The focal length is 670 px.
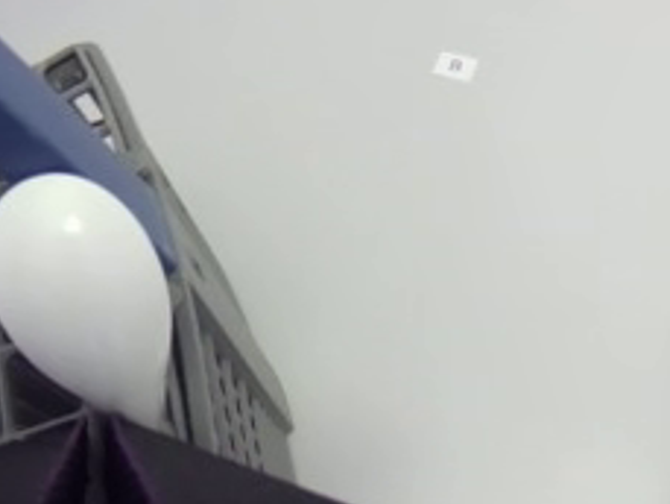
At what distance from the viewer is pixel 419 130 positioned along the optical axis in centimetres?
28.2

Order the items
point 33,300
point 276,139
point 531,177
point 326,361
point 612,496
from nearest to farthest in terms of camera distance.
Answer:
point 33,300, point 612,496, point 326,361, point 531,177, point 276,139

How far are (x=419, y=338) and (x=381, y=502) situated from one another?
5.8cm

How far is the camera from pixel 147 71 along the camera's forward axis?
0.335 m

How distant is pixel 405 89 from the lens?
0.965 feet

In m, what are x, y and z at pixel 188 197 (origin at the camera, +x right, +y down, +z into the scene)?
(-0.063, -0.024, 0.285)

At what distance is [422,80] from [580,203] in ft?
0.300

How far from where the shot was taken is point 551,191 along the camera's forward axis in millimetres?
255

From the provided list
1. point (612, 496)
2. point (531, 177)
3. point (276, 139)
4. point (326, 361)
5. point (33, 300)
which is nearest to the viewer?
point (33, 300)

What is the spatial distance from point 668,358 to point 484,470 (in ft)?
0.255

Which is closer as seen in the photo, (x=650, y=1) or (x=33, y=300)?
(x=33, y=300)

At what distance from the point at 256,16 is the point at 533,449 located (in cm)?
25.2

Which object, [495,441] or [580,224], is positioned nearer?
[495,441]

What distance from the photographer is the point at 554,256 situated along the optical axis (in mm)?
242

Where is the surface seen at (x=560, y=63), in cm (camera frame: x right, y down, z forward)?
(10.8, -8.3, 28.6)

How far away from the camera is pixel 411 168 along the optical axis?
0.894 feet

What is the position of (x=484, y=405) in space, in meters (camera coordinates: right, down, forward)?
(0.053, 0.050, 0.220)

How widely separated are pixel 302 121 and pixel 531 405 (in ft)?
0.514

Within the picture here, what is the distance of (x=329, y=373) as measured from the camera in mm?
235

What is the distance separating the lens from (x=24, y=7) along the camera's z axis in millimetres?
400

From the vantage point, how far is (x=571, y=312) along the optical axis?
9.06 inches

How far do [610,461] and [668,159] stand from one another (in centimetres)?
12.3

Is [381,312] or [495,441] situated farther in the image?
[381,312]
